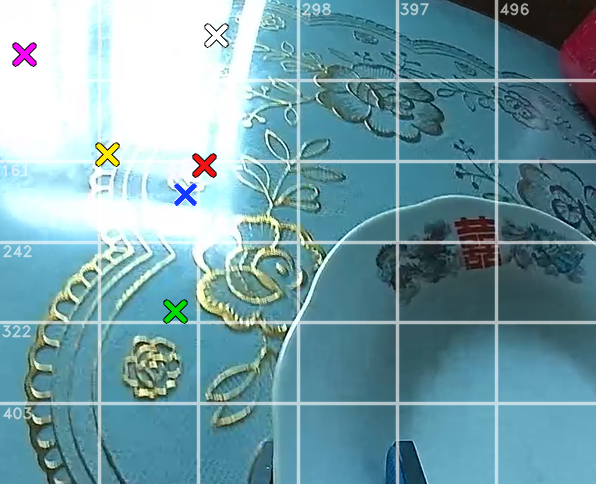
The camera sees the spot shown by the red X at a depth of 204 millimeters.
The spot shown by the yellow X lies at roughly 197 millimeters from the camera.
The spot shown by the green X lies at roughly 154 millimeters from the camera.
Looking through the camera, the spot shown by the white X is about 292 millimeters away.
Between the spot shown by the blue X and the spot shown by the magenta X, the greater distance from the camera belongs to the spot shown by the magenta X.
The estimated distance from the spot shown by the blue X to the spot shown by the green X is 56 millimeters.
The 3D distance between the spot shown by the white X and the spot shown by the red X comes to 139 millimeters.
